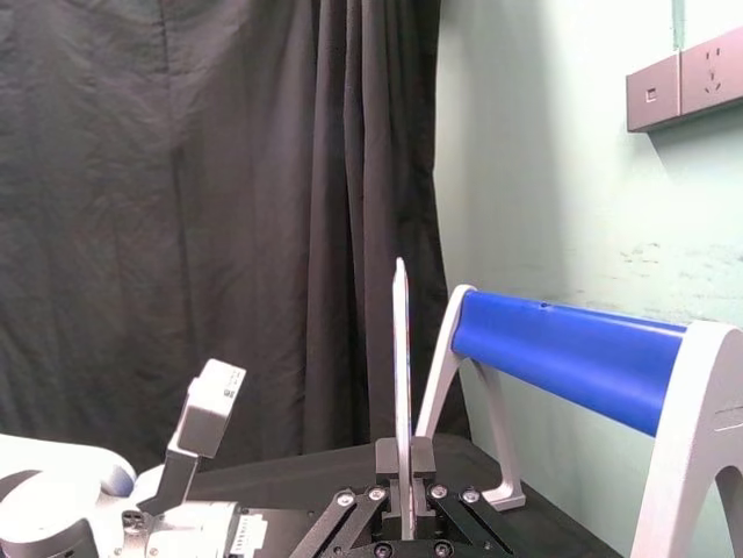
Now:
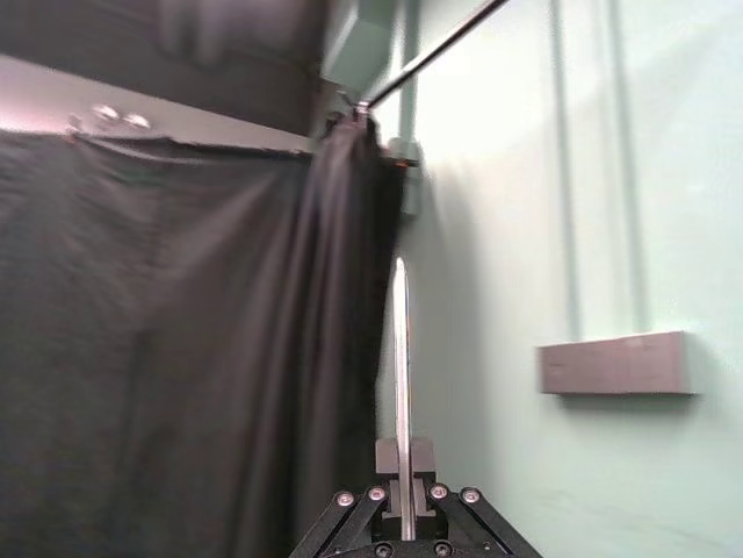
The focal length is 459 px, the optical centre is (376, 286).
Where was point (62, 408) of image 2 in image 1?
[119, 234]
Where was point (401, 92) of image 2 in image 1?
out of view
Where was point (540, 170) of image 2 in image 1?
out of view
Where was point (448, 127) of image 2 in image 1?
out of view
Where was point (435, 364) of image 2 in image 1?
[495, 143]
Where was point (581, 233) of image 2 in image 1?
out of view
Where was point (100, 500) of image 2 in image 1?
[176, 313]
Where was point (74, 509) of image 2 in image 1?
[156, 323]
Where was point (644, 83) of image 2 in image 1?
out of view
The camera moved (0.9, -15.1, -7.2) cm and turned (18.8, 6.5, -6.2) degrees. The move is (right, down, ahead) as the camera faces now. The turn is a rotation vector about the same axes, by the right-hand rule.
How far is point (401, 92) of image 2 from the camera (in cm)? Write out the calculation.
Match in image 1: out of view, so can't triangulate
Depth by eye ~ 162.5 cm
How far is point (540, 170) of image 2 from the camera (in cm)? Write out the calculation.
Match in image 1: out of view, so can't triangulate
Depth by eye ~ 95.7 cm
